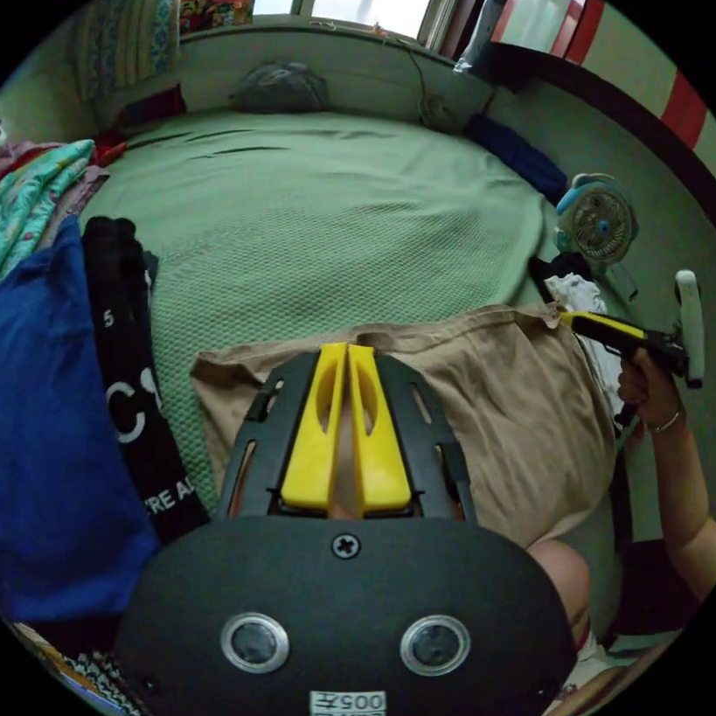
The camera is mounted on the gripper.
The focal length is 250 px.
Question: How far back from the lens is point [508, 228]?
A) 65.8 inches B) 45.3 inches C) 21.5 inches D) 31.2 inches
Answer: C

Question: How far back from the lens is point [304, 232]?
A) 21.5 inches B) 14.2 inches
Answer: B

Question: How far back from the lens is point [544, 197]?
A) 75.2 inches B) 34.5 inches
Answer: B

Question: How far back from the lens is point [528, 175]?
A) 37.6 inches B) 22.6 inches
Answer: A

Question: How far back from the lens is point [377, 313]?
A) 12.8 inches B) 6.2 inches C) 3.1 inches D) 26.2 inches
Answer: A

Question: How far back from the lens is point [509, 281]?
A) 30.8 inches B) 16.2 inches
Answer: B

